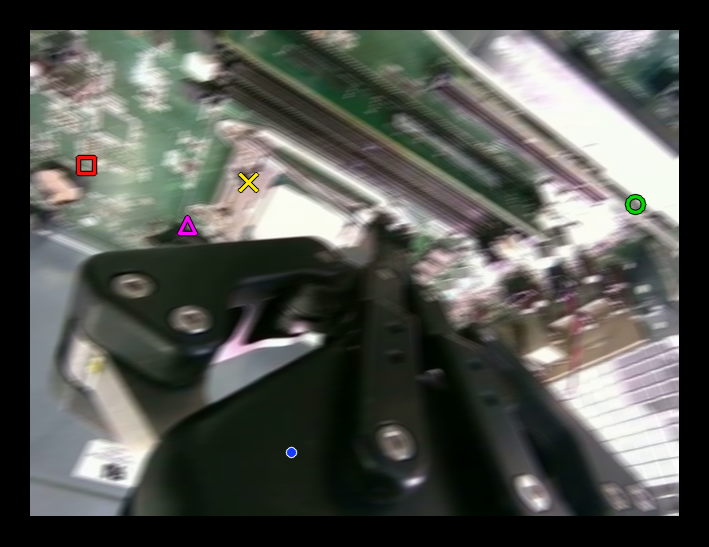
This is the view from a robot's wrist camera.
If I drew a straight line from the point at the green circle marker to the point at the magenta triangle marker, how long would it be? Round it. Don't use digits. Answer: twenty centimetres
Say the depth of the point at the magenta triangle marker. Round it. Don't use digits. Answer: twenty-two centimetres
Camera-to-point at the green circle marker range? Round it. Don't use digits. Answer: ten centimetres
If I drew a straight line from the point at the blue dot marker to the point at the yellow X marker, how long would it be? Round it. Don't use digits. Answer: fifteen centimetres
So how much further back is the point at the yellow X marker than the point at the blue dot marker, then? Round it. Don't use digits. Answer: twelve centimetres
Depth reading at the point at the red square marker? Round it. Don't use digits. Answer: twenty centimetres
